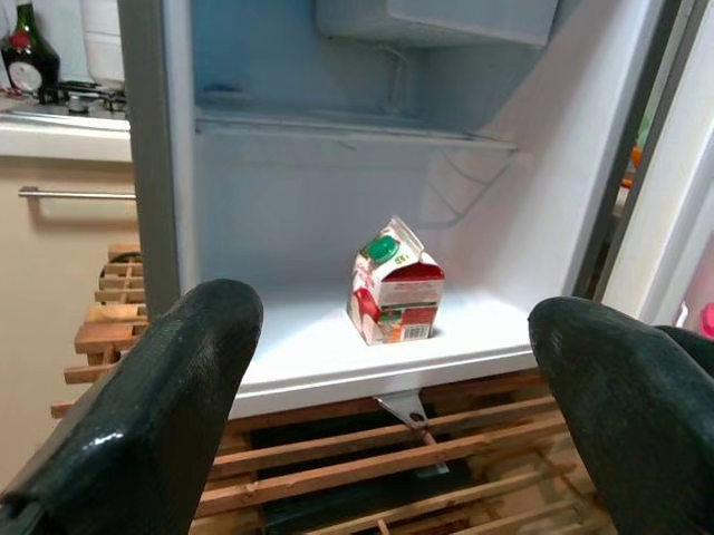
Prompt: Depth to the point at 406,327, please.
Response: 17.4 inches.

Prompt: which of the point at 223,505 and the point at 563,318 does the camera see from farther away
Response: The point at 223,505.

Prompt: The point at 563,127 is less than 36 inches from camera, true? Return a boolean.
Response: True

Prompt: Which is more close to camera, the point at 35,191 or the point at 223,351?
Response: The point at 223,351.

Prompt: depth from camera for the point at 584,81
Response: 16.6 inches.

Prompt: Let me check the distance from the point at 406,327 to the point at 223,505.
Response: 8.6 inches.

